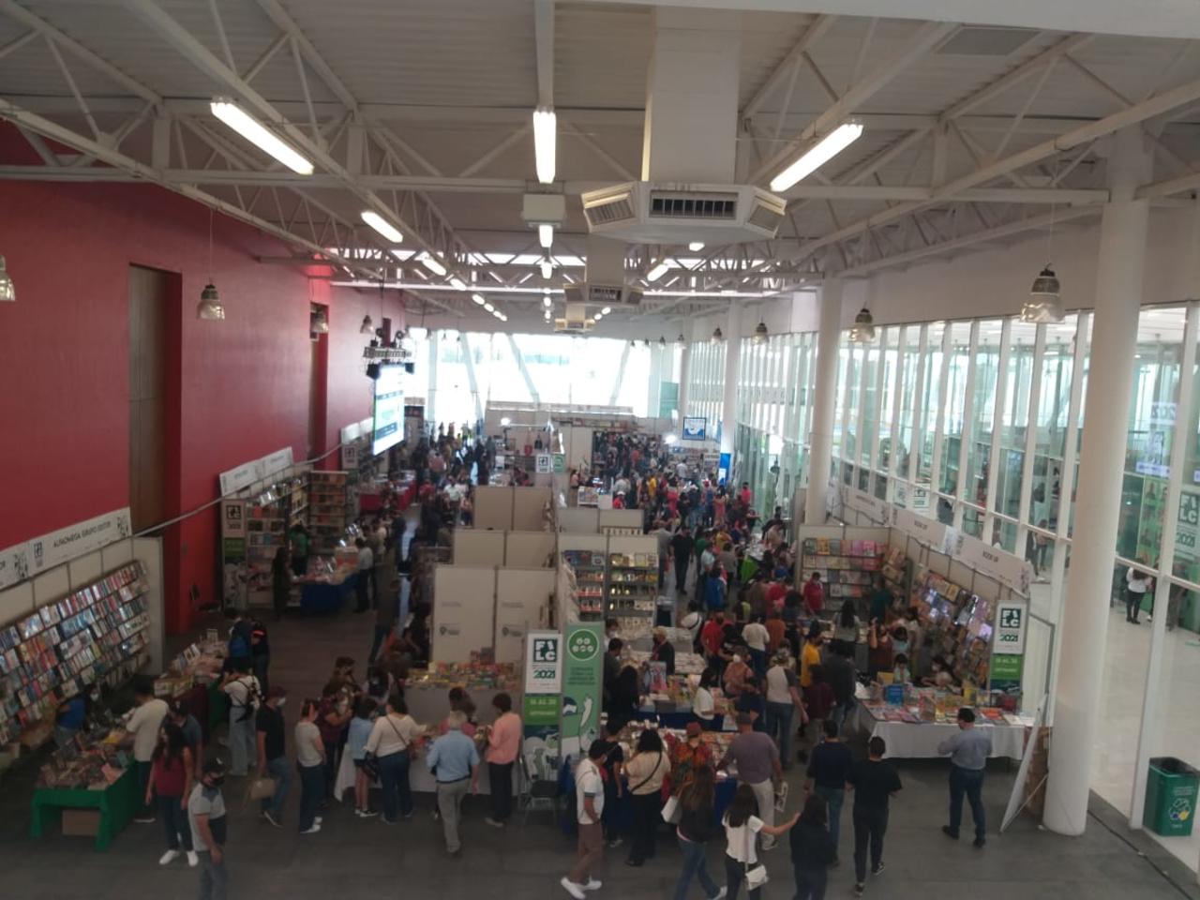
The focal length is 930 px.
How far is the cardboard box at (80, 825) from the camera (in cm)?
727.0
